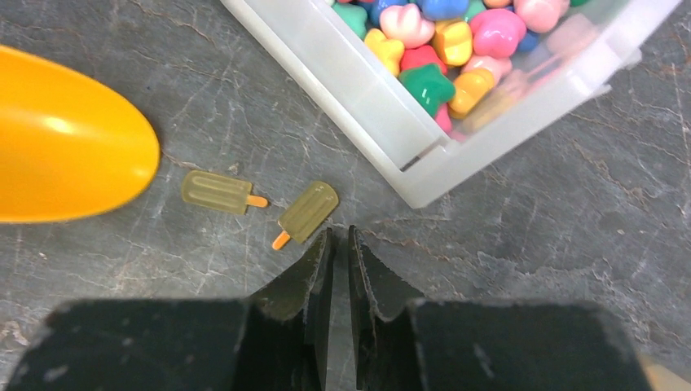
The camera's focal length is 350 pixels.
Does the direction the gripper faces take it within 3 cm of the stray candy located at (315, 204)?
Yes.
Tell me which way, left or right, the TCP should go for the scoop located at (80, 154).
Left.
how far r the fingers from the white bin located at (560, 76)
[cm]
Roughly 9.5 cm.
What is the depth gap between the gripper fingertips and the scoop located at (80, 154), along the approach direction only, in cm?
Roughly 1.7 cm.
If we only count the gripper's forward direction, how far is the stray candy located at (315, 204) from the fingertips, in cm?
Roughly 1.1 cm.
